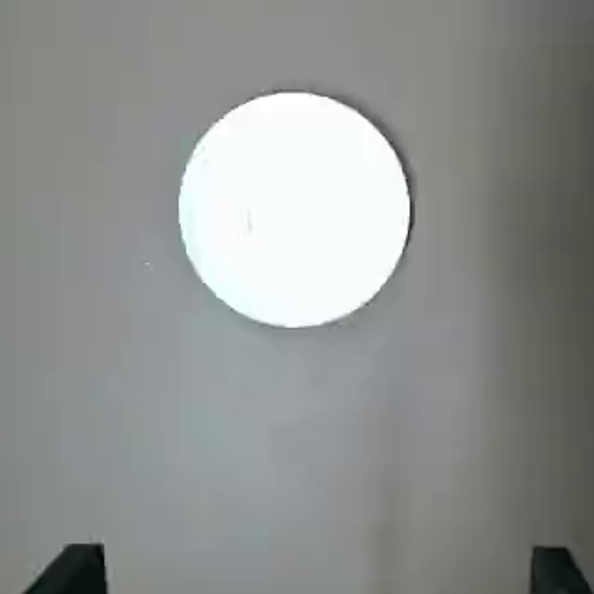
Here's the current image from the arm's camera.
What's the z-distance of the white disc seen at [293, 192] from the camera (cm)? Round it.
around 59 cm
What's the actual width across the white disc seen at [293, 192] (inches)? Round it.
around 7 in
